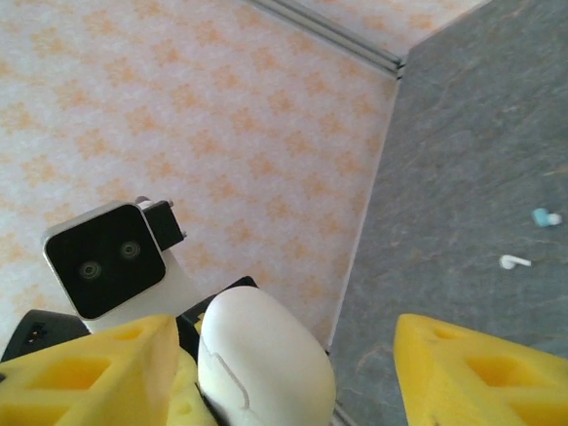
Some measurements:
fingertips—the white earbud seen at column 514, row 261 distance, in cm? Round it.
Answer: Looks like 42 cm.
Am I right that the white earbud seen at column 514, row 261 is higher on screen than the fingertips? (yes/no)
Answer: Yes.
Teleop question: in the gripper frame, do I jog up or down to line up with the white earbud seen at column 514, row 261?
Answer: It's down in the gripper's frame.
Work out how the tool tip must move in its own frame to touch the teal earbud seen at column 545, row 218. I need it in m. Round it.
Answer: Shift 0.28 m right, 0.13 m down and 0.28 m forward.
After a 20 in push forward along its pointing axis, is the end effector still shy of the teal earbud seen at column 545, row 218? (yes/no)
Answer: No.
